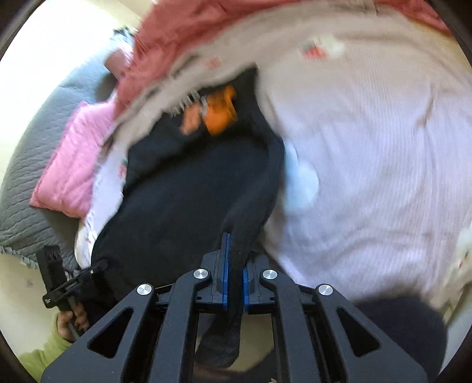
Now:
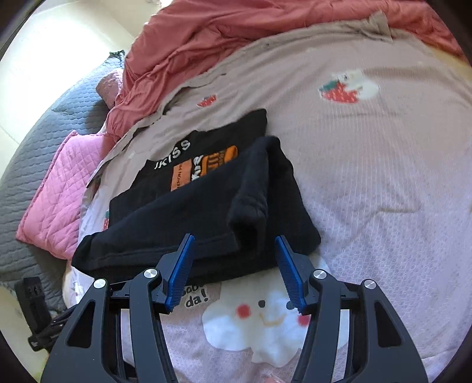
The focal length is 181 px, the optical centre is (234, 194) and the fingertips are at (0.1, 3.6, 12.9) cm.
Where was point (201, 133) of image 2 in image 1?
[207, 86]
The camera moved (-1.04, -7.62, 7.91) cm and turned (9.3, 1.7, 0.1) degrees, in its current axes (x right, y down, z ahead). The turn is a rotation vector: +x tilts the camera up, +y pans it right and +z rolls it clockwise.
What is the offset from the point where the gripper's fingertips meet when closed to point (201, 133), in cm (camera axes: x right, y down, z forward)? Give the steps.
Same point in image 1: (207, 86)
Lens distortion: too large to triangulate
Depth by eye ≈ 31.5 cm
Right of the camera ≈ -6.0 cm
Down from the camera ≈ -11.1 cm
From the fingertips = (right, down, depth) − fingertips = (-6.0, -11.1, 31.5) − (0.1, 3.6, 12.9) = (-6.1, -14.7, 18.6) cm
Would closing now pinch that exact spot? no
